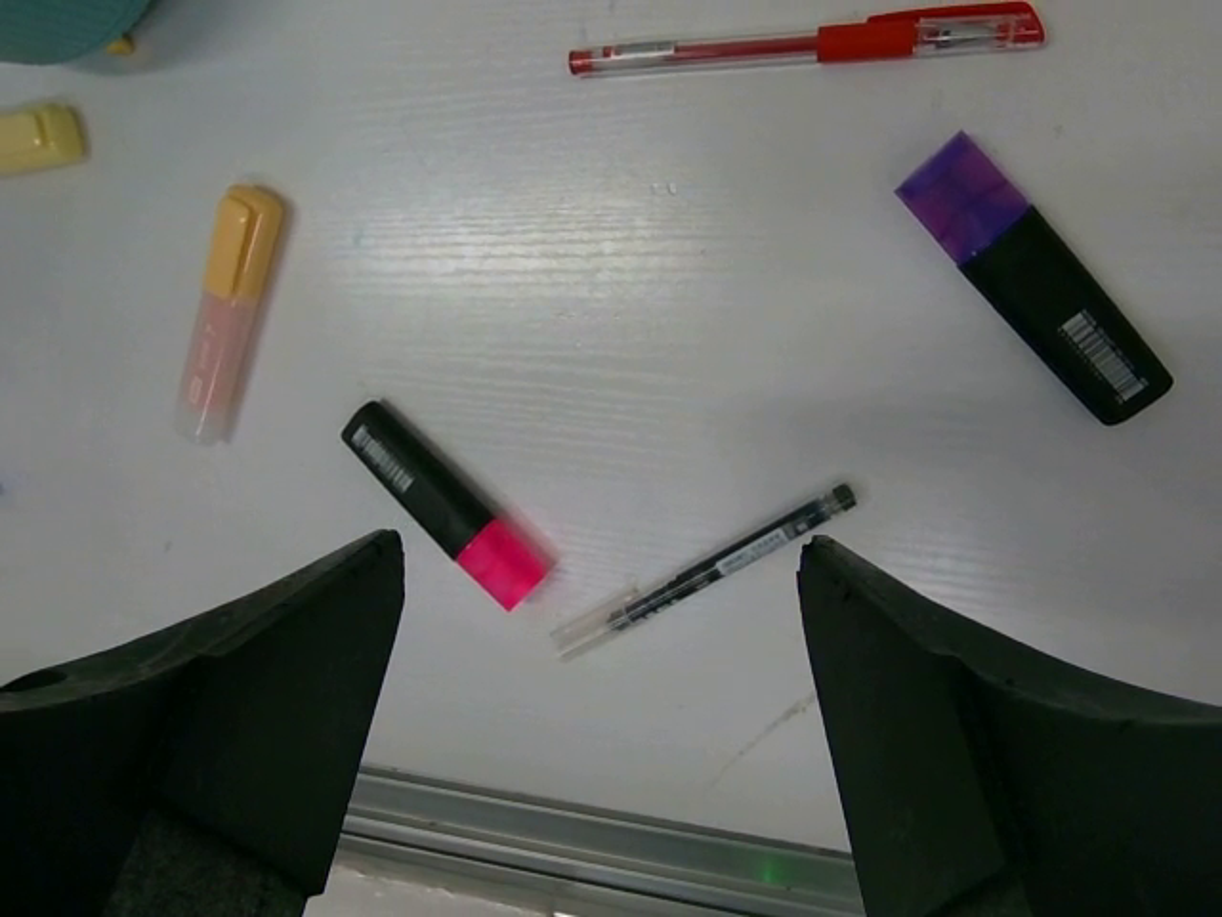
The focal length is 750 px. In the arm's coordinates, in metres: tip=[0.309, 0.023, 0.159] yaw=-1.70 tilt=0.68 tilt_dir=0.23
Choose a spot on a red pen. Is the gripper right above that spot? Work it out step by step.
Red pen: at (795, 48)
Where the gripper would land: (719, 415)
Gap right in the picture ~ 0.023 m
Gap up in the picture ~ 0.123 m
Picture right, in the arm's axes = (cos(yaw), sin(yaw)) = (cos(-1.70), sin(-1.70)) = (-0.129, -0.992)
Picture up, in the arm's axes = (-sin(yaw), cos(yaw)) = (0.992, -0.129)
Move = gap right * picture right + gap up * picture up = 0.023 * (-0.129, -0.992) + 0.123 * (0.992, -0.129) = (0.119, -0.039) m
Target = tip + move = (0.309, 0.023) + (0.119, -0.039) = (0.428, -0.016) m
Length of the move = sqrt(0.119**2 + (-0.039)**2) = 0.125 m
Lined up (within 0.02 m)? 0.125 >= 0.02, so no
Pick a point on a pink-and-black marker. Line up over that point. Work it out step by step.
Pink-and-black marker: at (451, 511)
Where the gripper would land: (719, 415)
Gap right in the picture ~ -0.107 m
Gap up in the picture ~ -0.043 m
Picture right, in the arm's axes = (cos(yaw), sin(yaw)) = (cos(-1.70), sin(-1.70)) = (-0.129, -0.992)
Picture up, in the arm's axes = (-sin(yaw), cos(yaw)) = (0.992, -0.129)
Move = gap right * picture right + gap up * picture up = -0.107 * (-0.129, -0.992) + (-0.043) * (0.992, -0.129) = (-0.029, 0.112) m
Target = tip + move = (0.309, 0.023) + (-0.029, 0.112) = (0.280, 0.135) m
Length of the move = sqrt((-0.029)**2 + 0.112**2) = 0.116 m
Lined up before moving (within 0.02 m)? 0.116 >= 0.02, so no
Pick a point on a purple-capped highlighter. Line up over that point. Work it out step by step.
Purple-capped highlighter: at (999, 239)
Where the gripper would land: (719, 415)
Gap right in the picture ~ 0.089 m
Gap up in the picture ~ 0.063 m
Picture right, in the arm's axes = (cos(yaw), sin(yaw)) = (cos(-1.70), sin(-1.70)) = (-0.129, -0.992)
Picture up, in the arm's axes = (-sin(yaw), cos(yaw)) = (0.992, -0.129)
Move = gap right * picture right + gap up * picture up = 0.089 * (-0.129, -0.992) + 0.063 * (0.992, -0.129) = (0.051, -0.096) m
Target = tip + move = (0.309, 0.023) + (0.051, -0.096) = (0.360, -0.073) m
Length of the move = sqrt(0.051**2 + (-0.096)**2) = 0.109 m
Lined up before moving (within 0.02 m)? 0.109 >= 0.02, so no
